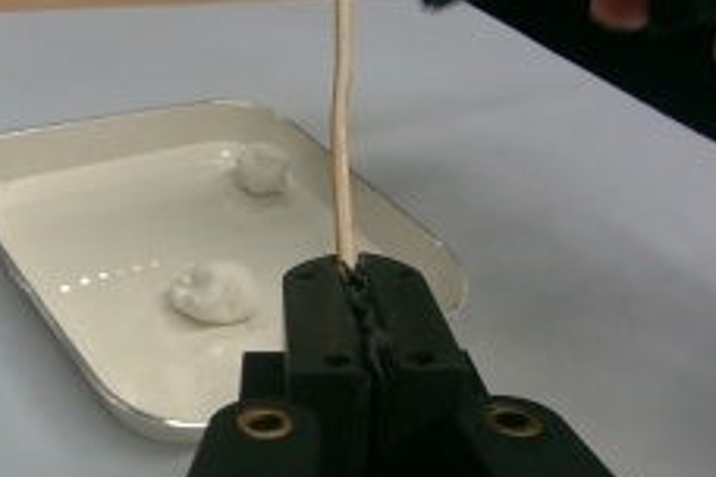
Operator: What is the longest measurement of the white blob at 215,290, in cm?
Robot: 3.1 cm
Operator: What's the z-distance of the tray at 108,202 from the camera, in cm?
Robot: 26.7 cm
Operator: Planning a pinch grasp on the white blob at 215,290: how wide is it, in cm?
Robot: 2.0 cm
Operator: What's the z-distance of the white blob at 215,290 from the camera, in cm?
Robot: 22.7 cm
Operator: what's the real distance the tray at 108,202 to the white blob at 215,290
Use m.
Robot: 0.070 m
